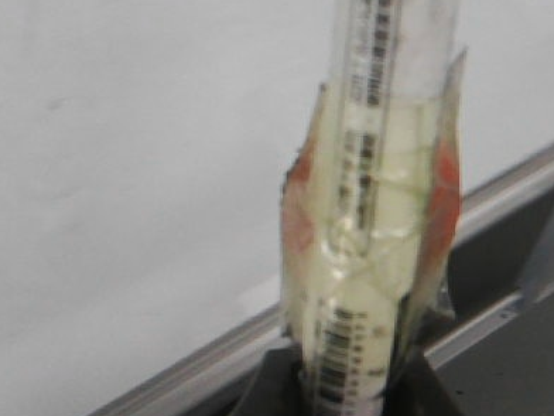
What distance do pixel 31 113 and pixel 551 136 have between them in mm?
197

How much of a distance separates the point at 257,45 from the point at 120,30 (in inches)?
1.62

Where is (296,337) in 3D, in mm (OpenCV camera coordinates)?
(3, 20, 108)

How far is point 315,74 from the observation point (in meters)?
0.230

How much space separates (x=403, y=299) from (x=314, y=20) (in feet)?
0.469

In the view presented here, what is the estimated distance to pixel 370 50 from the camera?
8.3 centimetres

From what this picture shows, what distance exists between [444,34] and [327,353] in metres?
0.048

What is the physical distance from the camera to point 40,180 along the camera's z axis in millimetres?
209

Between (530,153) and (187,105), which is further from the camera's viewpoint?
(530,153)

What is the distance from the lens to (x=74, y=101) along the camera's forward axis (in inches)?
8.01

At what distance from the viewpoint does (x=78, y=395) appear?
24.7 centimetres

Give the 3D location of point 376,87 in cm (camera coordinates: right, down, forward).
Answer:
(1.2, -1.5, 8.4)

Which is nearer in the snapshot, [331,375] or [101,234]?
[331,375]

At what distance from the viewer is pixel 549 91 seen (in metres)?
0.269

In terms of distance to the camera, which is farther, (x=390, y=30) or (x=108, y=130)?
(x=108, y=130)

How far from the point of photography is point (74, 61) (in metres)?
0.199

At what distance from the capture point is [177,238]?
23.5cm

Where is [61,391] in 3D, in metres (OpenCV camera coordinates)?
(-0.071, 0.061, 0.243)

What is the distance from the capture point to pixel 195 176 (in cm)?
22.8

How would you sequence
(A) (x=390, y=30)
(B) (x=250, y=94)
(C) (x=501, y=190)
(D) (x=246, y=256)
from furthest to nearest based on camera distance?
1. (C) (x=501, y=190)
2. (D) (x=246, y=256)
3. (B) (x=250, y=94)
4. (A) (x=390, y=30)

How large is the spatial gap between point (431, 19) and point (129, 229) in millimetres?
162

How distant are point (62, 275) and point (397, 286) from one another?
6.03 inches

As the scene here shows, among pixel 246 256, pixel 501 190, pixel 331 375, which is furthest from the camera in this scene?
pixel 501 190
